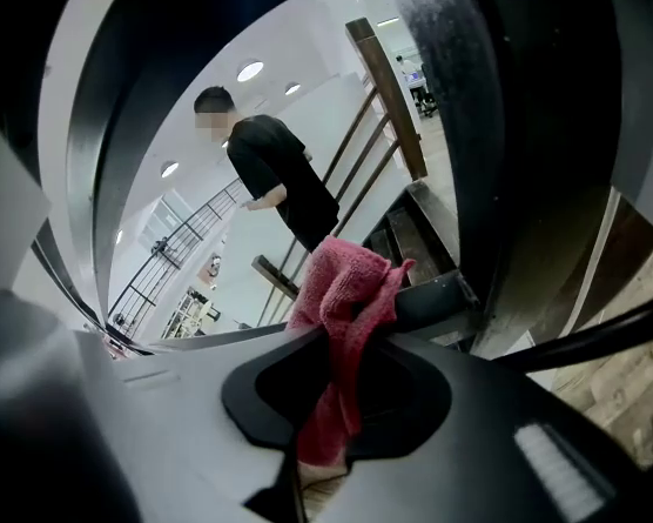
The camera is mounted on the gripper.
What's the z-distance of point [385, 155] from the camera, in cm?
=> About 112.3 centimeters
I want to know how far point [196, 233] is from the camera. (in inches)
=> About 187.9 inches
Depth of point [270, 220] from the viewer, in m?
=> About 1.688 meters
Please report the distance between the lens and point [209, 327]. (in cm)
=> About 663.6 centimeters
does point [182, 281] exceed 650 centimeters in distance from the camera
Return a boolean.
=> False
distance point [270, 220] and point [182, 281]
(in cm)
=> About 392.6 centimeters
